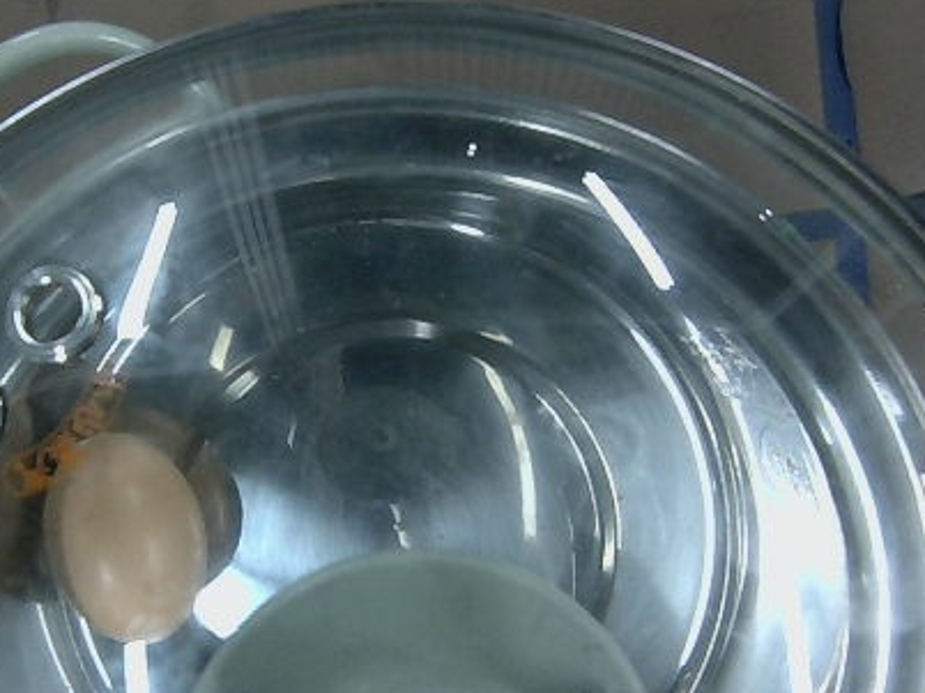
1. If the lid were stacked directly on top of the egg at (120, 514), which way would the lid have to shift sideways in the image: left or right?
left
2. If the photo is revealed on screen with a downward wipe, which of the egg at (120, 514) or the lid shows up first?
the lid
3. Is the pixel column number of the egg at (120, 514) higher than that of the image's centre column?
no
